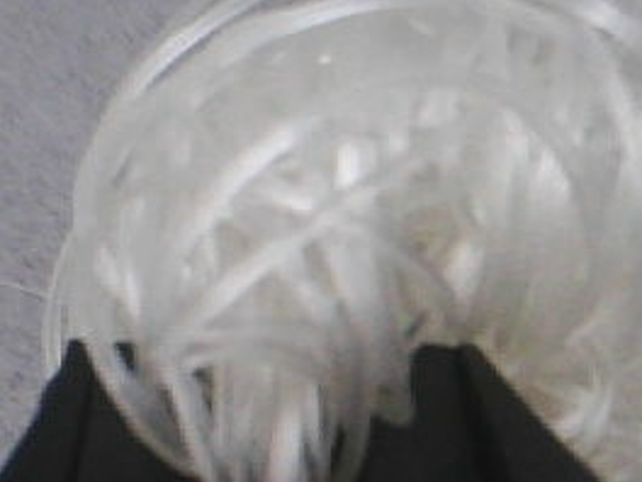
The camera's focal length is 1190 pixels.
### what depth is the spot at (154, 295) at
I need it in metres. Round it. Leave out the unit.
0.11

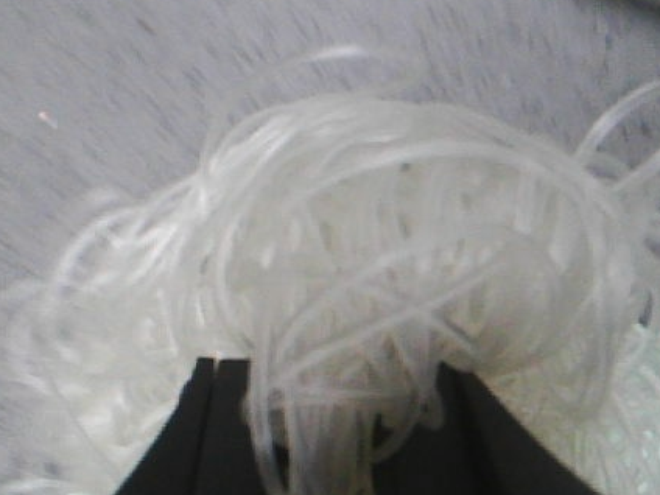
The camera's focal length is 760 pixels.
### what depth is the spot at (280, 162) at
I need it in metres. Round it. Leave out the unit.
0.15

